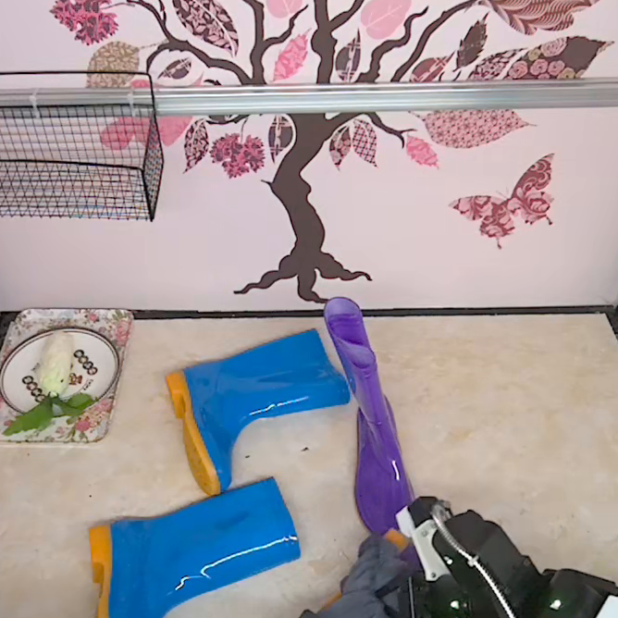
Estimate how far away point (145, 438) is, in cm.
106.2
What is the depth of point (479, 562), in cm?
61.8
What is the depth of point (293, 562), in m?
0.919
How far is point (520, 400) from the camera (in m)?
1.113
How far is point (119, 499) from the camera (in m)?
0.991
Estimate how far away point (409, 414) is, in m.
1.089
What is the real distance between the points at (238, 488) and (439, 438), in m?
0.327
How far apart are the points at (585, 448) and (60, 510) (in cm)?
80.5
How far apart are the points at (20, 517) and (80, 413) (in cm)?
18.6
